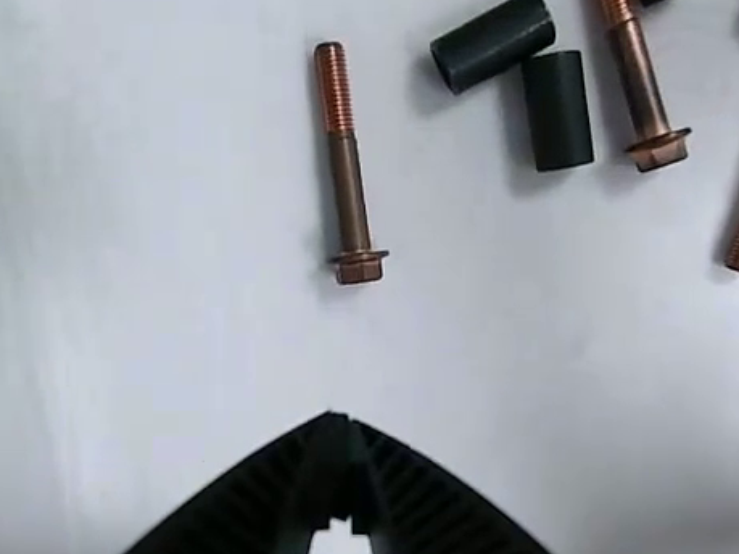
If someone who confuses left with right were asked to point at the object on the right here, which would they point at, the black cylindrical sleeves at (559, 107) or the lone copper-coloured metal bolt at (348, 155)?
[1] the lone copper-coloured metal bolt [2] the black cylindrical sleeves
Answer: 1
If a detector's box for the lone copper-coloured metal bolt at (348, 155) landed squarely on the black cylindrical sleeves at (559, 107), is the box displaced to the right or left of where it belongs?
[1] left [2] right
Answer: 2
